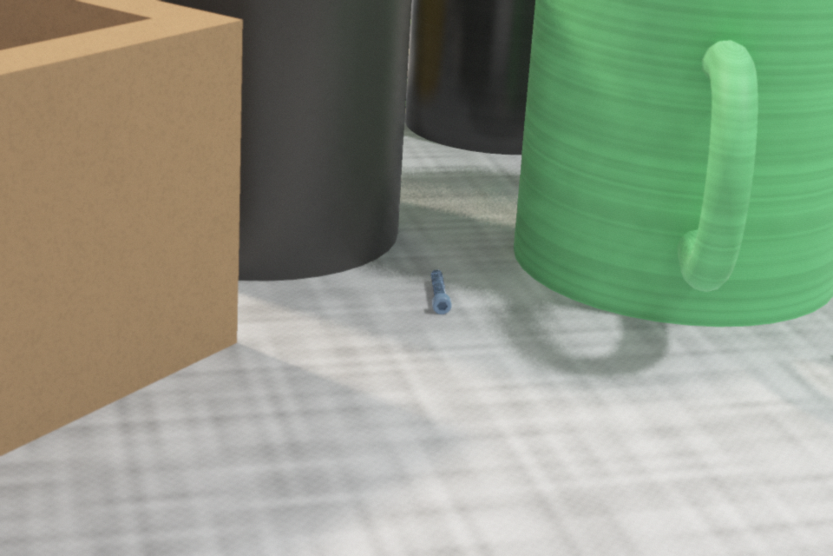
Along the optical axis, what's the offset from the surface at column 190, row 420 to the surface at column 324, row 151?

The surface at column 324, row 151 is farther from the camera than the surface at column 190, row 420 by 6.4 centimeters.

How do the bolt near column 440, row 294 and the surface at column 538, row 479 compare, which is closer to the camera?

In this photo, of the bolt near column 440, row 294 and the surface at column 538, row 479, the one closer to the camera is the surface at column 538, row 479.

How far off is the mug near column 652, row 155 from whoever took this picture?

Seen from the camera, the mug near column 652, row 155 lies at a depth of 35.7 centimeters.

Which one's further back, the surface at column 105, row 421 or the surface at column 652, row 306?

Measured from the camera, the farther of the surface at column 105, row 421 and the surface at column 652, row 306 is the surface at column 652, row 306.

